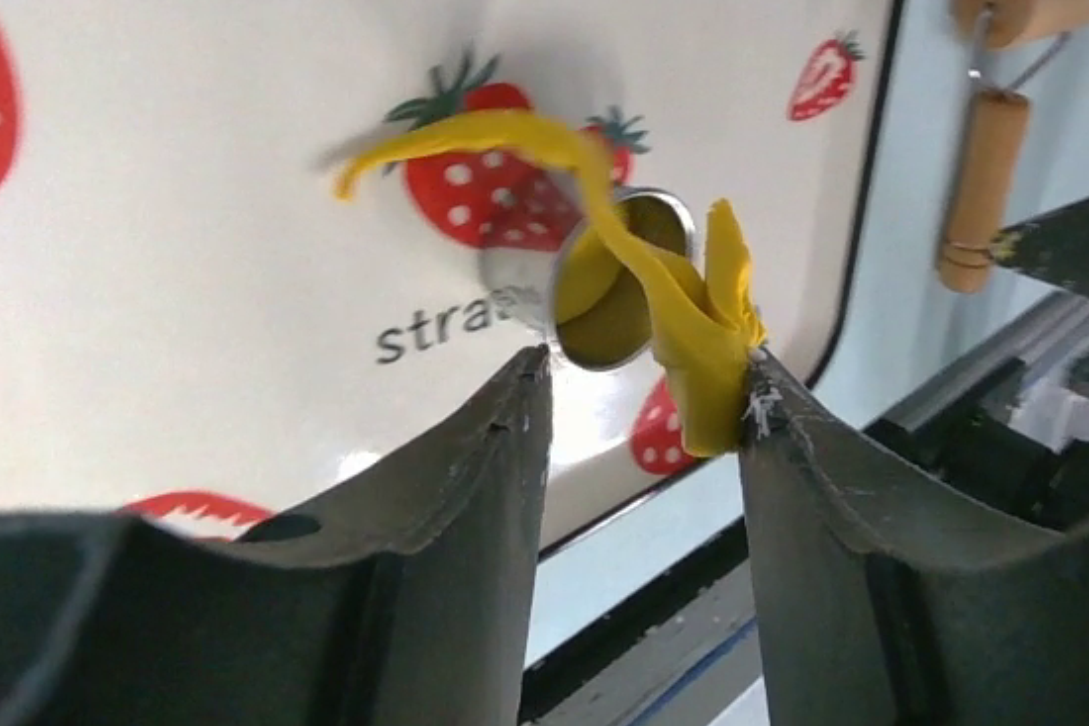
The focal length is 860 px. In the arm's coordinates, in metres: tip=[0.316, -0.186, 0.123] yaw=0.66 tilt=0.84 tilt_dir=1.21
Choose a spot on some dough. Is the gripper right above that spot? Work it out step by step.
Dough: at (697, 347)
Spot straight below the gripper: (642, 367)
Gap right in the picture ≈ 0.000 m
Gap up in the picture ≈ 0.011 m
Picture right, in the arm's axes = (cos(yaw), sin(yaw)) = (cos(0.66), sin(0.66)) = (0.790, 0.613)
Picture up, in the arm's axes = (-sin(yaw), cos(yaw)) = (-0.613, 0.790)
Move = gap right × picture right + gap up × picture up = 0.000 × (0.790, 0.613) + 0.011 × (-0.613, 0.790) = (-0.007, 0.009) m
Goal = tip + move = (0.316, -0.186) + (-0.007, 0.009) = (0.309, -0.177) m
Distance to move = √((-0.007)² + 0.009²) = 0.011 m
Lined up (within 0.02 m)? 0.011 < 0.02, so yes
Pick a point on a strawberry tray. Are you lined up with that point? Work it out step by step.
Strawberry tray: at (105, 238)
Spot straight below the gripper: (642, 367)
Gap right in the picture ≈ -0.056 m
Gap up in the picture ≈ 0.006 m
Picture right, in the arm's axes = (cos(yaw), sin(yaw)) = (cos(0.66), sin(0.66)) = (0.790, 0.613)
Picture up, in the arm's axes = (-sin(yaw), cos(yaw)) = (-0.613, 0.790)
Move = gap right × picture right + gap up × picture up = -0.056 × (0.790, 0.613) + 0.006 × (-0.613, 0.790) = (-0.048, -0.030) m
Goal = tip + move = (0.316, -0.186) + (-0.048, -0.030) = (0.268, -0.216) m
Distance to move = √((-0.048)² + (-0.030)²) = 0.057 m
Lined up (within 0.02 m)? 0.057 ≥ 0.02, so no
